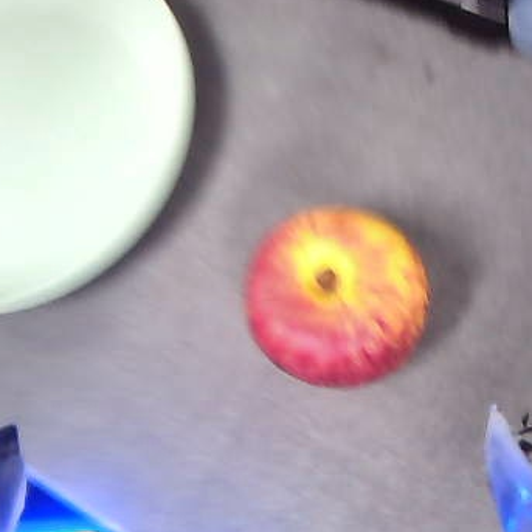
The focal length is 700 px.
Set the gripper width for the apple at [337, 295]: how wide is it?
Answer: 7.1 cm
